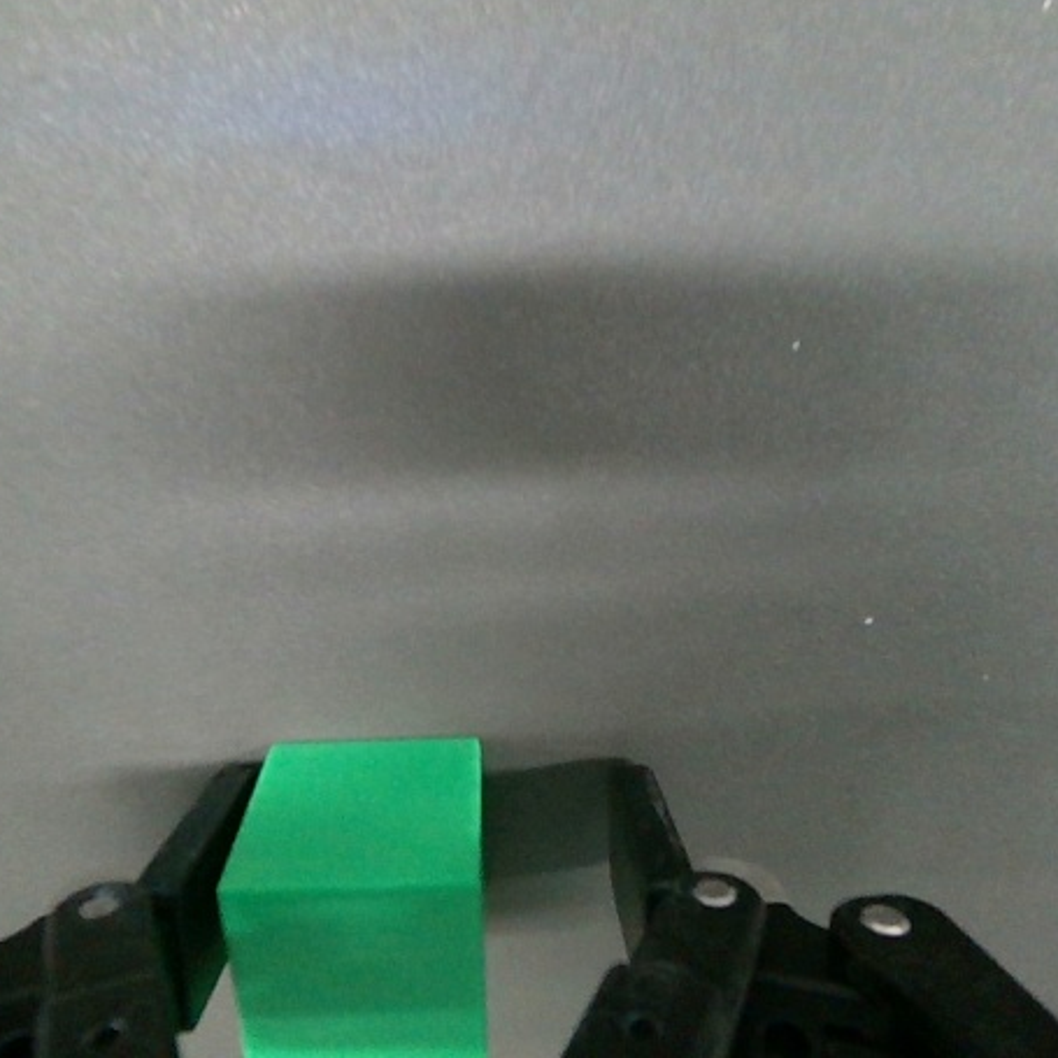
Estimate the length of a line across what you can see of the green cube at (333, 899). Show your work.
Physical size ≈ 3.5 cm
Edges: (219, 901), (482, 897)
Size in pixels = sqrt((482 - 219)^2 + (901 - 897)^2) = 263 px
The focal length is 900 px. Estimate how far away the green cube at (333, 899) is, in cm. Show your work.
Depth = focal length * physical size / size in pixels = 900 * 3.5 / 263 = 12.0 cm
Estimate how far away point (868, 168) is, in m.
0.12
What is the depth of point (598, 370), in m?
0.13
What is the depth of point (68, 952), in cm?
10.3
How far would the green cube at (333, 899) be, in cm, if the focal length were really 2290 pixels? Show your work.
Depth = focal length * physical size / size in pixels = 2290 * 3.5 / 263 = 30.5 cm
